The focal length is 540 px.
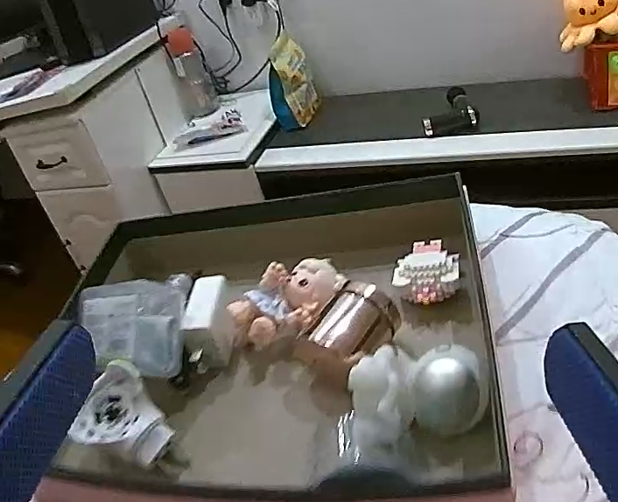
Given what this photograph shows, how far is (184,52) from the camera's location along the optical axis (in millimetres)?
1403

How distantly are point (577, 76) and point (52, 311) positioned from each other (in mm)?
1765

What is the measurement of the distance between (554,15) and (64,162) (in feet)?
4.199

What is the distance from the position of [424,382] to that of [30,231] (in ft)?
7.602

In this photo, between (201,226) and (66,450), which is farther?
(201,226)

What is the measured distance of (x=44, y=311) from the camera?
1.709 meters

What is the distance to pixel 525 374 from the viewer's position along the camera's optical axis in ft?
0.958

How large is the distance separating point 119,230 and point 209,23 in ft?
3.960

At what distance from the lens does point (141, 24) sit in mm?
1363

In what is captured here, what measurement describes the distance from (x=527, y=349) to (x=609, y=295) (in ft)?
0.227

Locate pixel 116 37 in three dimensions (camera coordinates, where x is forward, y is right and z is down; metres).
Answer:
(1.292, -0.517, -0.555)

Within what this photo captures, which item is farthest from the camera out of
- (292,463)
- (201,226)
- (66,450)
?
(201,226)

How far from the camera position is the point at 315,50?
1.424 metres

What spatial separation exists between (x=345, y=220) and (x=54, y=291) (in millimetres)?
1672

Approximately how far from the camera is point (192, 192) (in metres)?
1.375

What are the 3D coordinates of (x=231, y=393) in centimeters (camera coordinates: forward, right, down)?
(33.9, -5.0, 9.3)

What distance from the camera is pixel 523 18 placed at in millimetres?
1191

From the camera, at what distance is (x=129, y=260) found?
0.444 metres

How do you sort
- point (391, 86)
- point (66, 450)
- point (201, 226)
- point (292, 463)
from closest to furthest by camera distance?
point (292, 463) → point (66, 450) → point (201, 226) → point (391, 86)

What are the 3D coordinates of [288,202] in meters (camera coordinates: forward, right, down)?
(0.405, -0.015, -0.036)

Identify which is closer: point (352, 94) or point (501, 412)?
point (501, 412)

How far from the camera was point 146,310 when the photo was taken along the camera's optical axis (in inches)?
12.88

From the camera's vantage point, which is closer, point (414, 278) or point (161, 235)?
point (414, 278)
